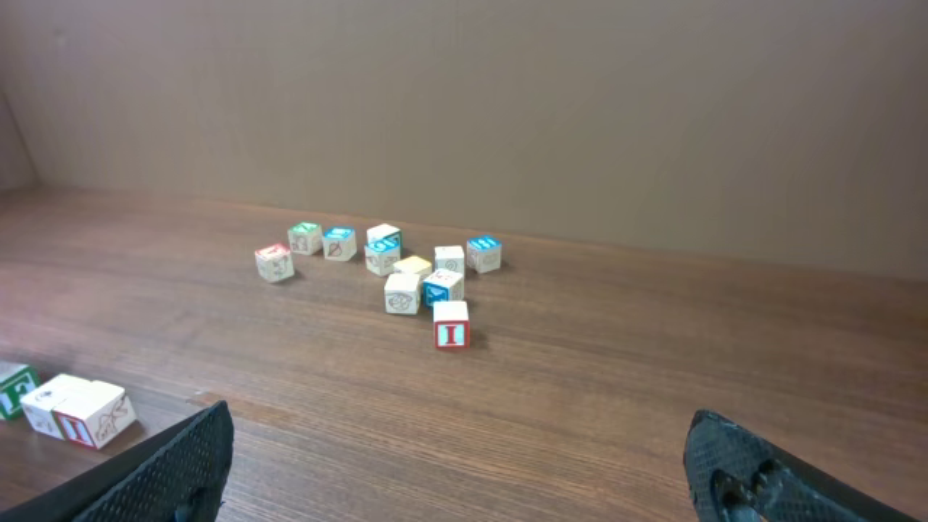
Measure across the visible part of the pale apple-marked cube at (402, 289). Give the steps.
Actual size ≈ 3.8 cm
Edges: (402, 274), (402, 313)
Apparent size = 313 - 274 = 39 px
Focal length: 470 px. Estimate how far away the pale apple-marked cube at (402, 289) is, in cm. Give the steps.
Distance = focal length · actual size / apparent size = 470 · 3.8 / 39 = 45.8 cm
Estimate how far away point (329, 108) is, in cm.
64.0
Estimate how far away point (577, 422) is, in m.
0.33
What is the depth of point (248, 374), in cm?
38.2
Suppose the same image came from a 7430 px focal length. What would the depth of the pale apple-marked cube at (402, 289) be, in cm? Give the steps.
Distance = focal length · actual size / apparent size = 7430 · 3.8 / 39 = 723.9 cm
